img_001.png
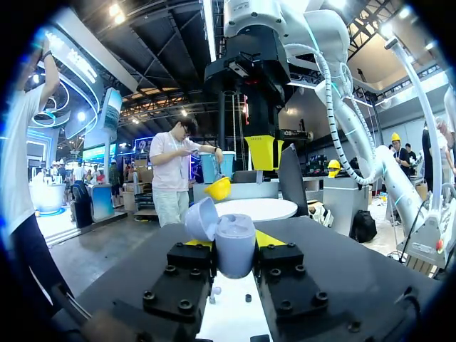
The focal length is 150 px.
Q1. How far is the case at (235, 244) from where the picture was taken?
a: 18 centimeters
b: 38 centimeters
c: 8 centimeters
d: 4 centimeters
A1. c

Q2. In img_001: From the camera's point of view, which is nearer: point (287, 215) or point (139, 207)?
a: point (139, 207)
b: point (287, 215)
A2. b

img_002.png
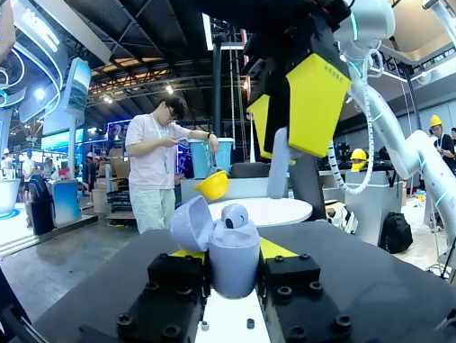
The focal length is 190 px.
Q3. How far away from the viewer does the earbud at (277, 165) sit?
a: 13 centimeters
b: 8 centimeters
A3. b

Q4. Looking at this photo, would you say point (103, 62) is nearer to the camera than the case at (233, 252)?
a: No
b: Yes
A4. a

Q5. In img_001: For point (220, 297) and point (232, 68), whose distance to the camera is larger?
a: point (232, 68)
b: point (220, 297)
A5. b

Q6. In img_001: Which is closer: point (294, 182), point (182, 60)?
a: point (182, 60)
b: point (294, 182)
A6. b

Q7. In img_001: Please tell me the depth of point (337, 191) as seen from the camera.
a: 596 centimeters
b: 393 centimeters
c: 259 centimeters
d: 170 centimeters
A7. d

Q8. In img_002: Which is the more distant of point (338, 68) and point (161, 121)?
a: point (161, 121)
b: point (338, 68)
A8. a

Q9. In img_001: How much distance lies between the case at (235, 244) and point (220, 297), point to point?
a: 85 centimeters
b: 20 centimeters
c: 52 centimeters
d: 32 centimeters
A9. b

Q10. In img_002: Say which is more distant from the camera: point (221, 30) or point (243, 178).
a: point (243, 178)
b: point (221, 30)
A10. b

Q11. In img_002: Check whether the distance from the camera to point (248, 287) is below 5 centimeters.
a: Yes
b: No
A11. b

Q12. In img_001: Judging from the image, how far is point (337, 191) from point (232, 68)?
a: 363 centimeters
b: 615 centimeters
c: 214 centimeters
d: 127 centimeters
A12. c

